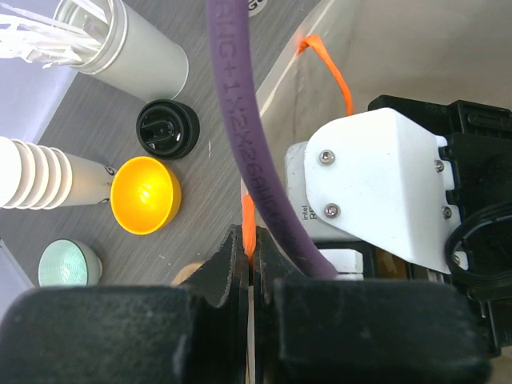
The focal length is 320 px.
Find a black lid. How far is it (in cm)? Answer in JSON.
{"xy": [168, 124], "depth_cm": 45.3}
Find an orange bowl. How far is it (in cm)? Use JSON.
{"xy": [146, 190], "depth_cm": 48.0}
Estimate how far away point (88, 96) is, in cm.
57.5
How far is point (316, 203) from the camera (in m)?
0.131
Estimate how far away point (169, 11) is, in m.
0.518
